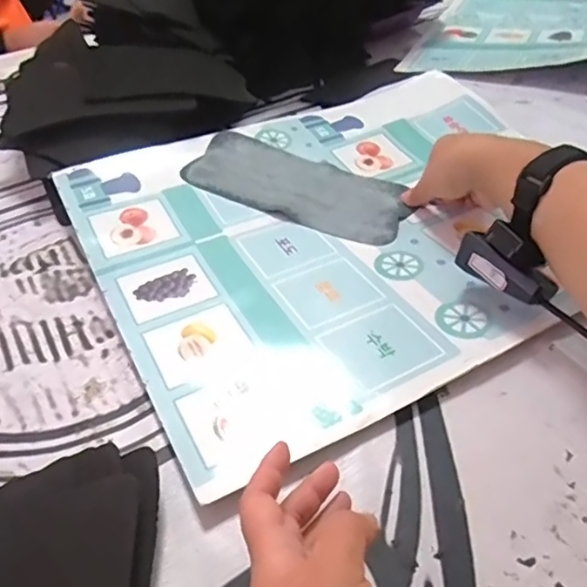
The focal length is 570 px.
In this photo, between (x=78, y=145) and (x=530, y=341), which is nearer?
(x=530, y=341)

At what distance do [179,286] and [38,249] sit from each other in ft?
0.543

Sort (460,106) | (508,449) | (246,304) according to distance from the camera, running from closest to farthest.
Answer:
(508,449)
(246,304)
(460,106)

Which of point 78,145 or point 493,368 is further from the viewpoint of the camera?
point 78,145

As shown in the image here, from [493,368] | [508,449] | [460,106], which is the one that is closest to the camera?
[508,449]

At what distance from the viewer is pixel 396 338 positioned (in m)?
0.417

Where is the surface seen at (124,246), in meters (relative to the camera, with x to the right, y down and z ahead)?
(-0.149, -0.041, 0.506)

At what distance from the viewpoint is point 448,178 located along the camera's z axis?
1.601 feet

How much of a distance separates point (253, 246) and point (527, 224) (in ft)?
0.753

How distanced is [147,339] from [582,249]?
30.2 centimetres

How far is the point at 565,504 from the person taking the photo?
326mm

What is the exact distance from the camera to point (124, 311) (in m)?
0.451

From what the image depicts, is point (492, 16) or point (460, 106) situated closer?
point (460, 106)

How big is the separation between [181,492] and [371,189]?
35.4 cm

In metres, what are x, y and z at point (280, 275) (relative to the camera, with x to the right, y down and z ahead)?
(-0.011, -0.015, 0.481)

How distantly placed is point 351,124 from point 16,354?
1.424 feet

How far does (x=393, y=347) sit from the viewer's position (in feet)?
1.348

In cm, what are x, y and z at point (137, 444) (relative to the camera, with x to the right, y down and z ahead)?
(-10.2, 9.9, 37.5)

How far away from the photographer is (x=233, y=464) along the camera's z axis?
1.136ft

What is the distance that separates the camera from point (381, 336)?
1.380ft

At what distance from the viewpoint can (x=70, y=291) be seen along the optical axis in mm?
488

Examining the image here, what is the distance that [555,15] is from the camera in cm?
94.6

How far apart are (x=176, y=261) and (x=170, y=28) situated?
329mm
